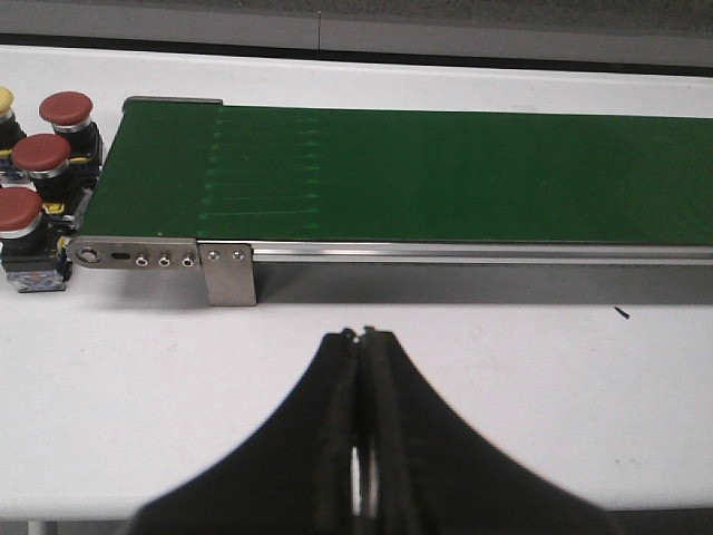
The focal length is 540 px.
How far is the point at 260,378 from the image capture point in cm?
36.6

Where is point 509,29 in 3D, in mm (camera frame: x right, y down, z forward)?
(172, -241, 621)

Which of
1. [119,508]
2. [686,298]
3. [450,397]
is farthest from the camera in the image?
[686,298]

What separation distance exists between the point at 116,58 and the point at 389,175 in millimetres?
379

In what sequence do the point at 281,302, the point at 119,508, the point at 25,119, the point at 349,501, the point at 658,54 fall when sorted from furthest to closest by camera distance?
1. the point at 658,54
2. the point at 25,119
3. the point at 281,302
4. the point at 119,508
5. the point at 349,501

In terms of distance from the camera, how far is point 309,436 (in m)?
0.08

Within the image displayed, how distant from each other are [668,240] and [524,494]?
0.38 metres

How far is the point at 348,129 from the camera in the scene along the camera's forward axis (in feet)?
1.45

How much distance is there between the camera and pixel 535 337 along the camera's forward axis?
15.87 inches

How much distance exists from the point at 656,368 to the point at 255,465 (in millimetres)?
400

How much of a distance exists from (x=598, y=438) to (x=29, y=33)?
2.229ft

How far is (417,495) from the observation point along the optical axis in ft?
0.21

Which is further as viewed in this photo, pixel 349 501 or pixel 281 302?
pixel 281 302

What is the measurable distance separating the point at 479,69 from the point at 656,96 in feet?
0.66

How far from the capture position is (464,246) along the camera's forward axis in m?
0.37

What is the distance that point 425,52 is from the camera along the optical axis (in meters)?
0.64

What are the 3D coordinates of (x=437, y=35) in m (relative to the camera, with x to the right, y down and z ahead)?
(0.091, -0.236, 0.625)

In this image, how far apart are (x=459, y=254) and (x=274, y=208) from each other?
130 mm

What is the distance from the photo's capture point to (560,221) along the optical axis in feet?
1.27

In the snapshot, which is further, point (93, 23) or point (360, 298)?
point (93, 23)

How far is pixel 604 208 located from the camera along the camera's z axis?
398 mm

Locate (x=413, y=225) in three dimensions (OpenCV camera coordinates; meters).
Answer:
(0.039, -0.012, 0.374)
